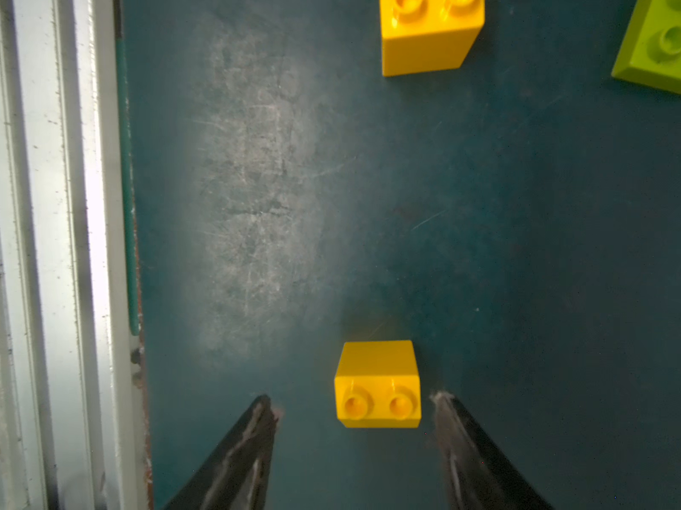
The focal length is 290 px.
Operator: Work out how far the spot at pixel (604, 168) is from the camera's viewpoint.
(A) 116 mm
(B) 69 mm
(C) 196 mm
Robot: A
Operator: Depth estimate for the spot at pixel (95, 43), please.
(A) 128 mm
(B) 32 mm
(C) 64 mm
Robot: A
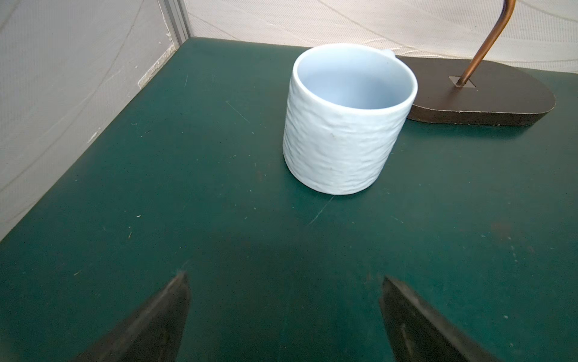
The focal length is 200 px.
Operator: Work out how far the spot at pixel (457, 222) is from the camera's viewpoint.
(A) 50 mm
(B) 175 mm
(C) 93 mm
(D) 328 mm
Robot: B
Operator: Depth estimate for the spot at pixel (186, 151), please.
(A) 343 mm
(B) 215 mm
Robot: B
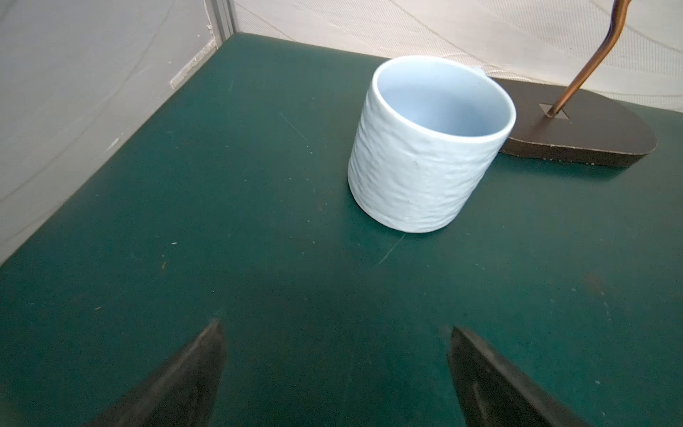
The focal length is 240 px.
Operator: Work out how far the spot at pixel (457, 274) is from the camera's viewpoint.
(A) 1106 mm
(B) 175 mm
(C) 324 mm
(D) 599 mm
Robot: B
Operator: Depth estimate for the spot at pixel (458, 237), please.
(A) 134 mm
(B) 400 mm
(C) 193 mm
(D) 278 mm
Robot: C
